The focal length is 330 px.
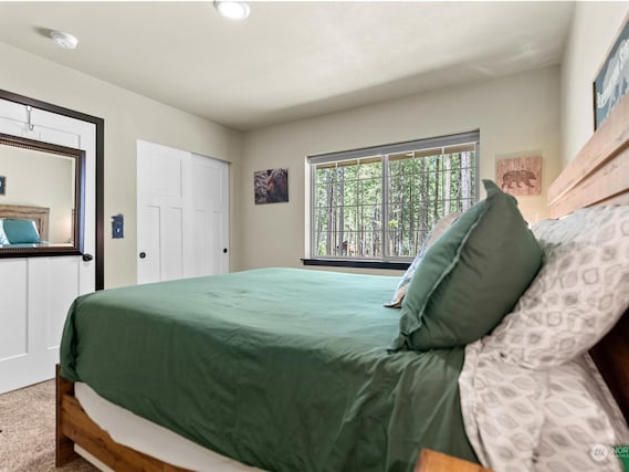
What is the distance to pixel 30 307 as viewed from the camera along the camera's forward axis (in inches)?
105

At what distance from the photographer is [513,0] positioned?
6.70 ft

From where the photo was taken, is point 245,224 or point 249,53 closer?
point 249,53

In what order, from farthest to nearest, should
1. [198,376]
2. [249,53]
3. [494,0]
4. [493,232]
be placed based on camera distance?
[249,53]
[494,0]
[198,376]
[493,232]

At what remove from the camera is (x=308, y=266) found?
4.10 meters

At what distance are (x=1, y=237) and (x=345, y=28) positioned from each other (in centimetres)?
298

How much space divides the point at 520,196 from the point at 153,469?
10.5 feet

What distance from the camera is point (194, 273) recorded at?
4047 millimetres

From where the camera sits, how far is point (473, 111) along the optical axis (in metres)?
3.10

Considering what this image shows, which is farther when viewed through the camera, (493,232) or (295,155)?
(295,155)

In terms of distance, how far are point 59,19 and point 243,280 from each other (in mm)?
2143

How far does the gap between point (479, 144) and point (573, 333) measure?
9.46 ft

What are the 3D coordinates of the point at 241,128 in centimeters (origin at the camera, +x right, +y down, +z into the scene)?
(-99, -146, 450)

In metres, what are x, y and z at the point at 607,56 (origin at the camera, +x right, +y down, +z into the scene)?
(1.28, -0.78, 1.42)

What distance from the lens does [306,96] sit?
11.4 feet

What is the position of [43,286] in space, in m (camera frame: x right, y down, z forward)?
(-2.22, 0.42, 2.75)

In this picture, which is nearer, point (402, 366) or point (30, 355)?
point (402, 366)

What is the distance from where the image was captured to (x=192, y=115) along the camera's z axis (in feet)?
13.0

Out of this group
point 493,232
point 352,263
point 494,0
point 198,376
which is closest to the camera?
point 493,232

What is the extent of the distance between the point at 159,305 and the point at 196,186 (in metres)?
2.90

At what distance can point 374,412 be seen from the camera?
783 mm

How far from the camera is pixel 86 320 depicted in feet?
5.19

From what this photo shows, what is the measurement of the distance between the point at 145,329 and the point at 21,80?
2.63 meters
